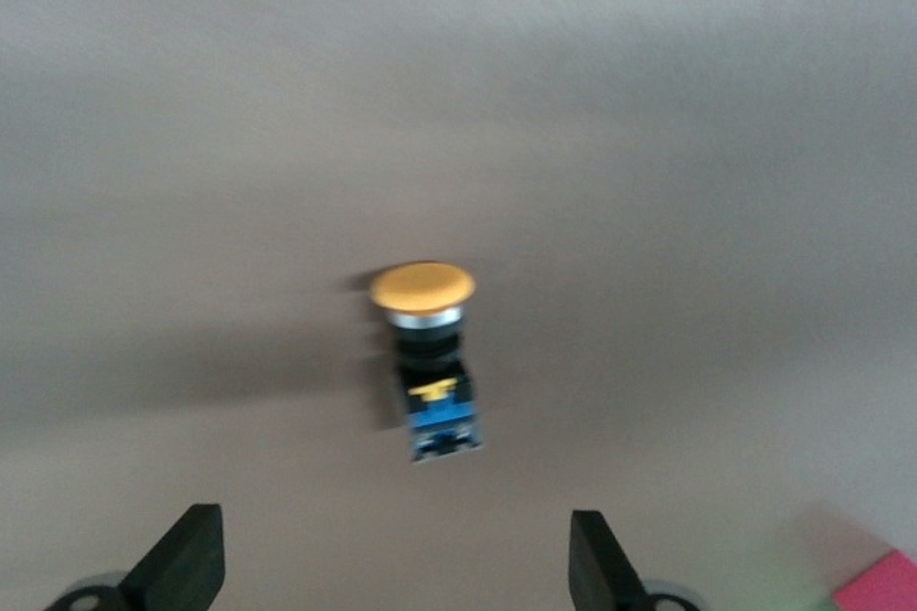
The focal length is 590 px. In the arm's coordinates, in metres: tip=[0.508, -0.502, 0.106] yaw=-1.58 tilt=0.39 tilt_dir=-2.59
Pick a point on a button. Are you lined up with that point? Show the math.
Button: at (425, 355)
Spot straight below the gripper: (356, 361)
Offset right in the picture ≈ 0.025 m
Offset up in the picture ≈ 0.015 m
Picture right, in the arm's axes = (cos(yaw), sin(yaw)) = (cos(-1.58), sin(-1.58)) = (-0.009, -1.000)
Picture up, in the arm's axes = (-sin(yaw), cos(yaw)) = (1.000, -0.009)
Move = offset right × picture right + offset up × picture up = 0.025 × (-0.009, -1.000) + 0.015 × (1.000, -0.009) = (0.015, -0.025) m
Goal = tip + move = (0.508, -0.502) + (0.015, -0.025) = (0.523, -0.527) m
Distance to move = √(0.015² + (-0.025)²) = 0.029 m
Lined up (within 0.02 m)? 0.029 ≥ 0.02, so no
